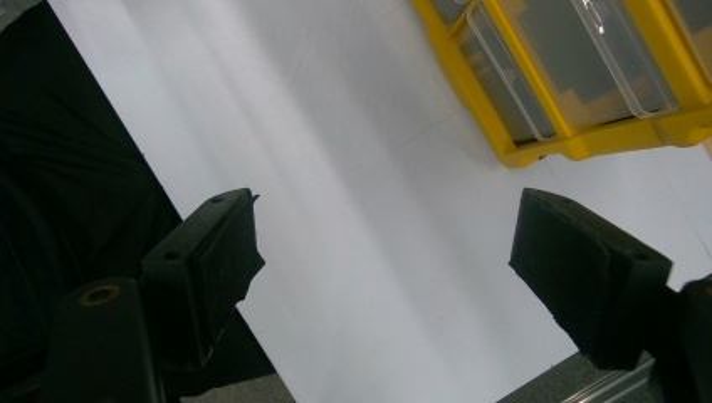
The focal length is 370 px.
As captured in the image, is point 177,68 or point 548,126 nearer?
point 548,126

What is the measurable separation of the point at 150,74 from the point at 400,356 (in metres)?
0.379

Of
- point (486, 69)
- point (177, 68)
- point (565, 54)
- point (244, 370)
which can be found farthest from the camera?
point (244, 370)

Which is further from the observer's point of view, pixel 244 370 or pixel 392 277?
pixel 244 370

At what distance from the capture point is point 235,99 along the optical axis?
1.185ft

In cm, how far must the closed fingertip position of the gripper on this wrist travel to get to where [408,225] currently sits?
26.3

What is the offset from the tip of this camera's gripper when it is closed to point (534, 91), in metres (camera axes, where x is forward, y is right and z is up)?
(0.143, 0.118, 0.086)

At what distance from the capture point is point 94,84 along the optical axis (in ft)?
1.288

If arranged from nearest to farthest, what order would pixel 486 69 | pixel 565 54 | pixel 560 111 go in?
pixel 565 54
pixel 560 111
pixel 486 69

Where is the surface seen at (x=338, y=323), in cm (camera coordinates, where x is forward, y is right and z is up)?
(37.2, -1.6, -12.3)

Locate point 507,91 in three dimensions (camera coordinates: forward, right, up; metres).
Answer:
(0.299, 0.126, 0.091)

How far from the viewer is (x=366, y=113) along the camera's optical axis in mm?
365

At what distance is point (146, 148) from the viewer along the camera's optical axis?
0.360 metres

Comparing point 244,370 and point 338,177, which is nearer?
point 338,177

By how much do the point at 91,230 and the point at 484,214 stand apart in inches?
17.12

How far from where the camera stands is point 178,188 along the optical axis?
14.30 inches

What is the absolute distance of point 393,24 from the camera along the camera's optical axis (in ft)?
1.186

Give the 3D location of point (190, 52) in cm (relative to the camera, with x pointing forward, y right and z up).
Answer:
(35.8, -16.2, 14.8)

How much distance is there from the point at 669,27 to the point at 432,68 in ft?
0.724

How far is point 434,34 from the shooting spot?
340mm

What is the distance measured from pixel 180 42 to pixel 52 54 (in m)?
0.161

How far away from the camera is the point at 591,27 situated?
187mm

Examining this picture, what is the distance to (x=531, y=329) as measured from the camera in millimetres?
377

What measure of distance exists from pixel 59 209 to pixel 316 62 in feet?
1.080

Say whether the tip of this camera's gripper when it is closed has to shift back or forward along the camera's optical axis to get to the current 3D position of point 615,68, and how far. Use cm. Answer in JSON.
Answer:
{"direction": "forward", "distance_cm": 7.7}

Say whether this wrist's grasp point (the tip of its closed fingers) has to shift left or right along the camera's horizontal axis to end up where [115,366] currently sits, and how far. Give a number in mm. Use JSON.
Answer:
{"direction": "left", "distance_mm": 43}

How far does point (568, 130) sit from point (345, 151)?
196 mm
